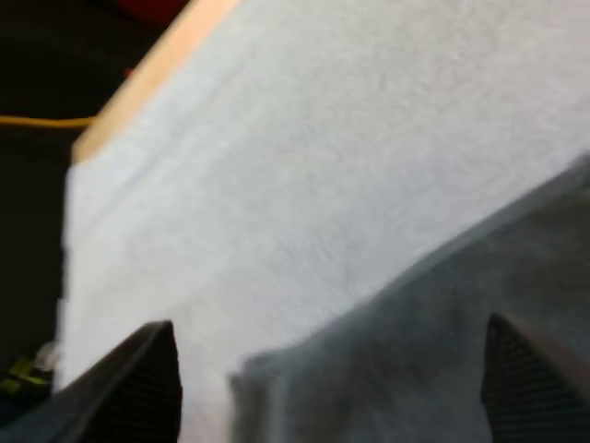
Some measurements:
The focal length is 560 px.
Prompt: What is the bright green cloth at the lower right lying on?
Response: The cloth is dark grey, not green; it's on a pale, whitish surface.

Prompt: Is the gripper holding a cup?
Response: No, there's no cup in view.

Prompt: Give me the range from the camera to the towel near <442, 323>. (Unit: m)
Response: Looks like 0.242 m.

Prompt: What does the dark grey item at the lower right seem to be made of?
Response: Fabric

Prompt: What distance is pixel <399, 163> from the camera at? (Unit: m)
Response: Depth: 0.273 m.

Prompt: Looking at this photo, what's the depth of pixel <337, 147>? (Unit: m)
Response: I'd say 0.310 m.

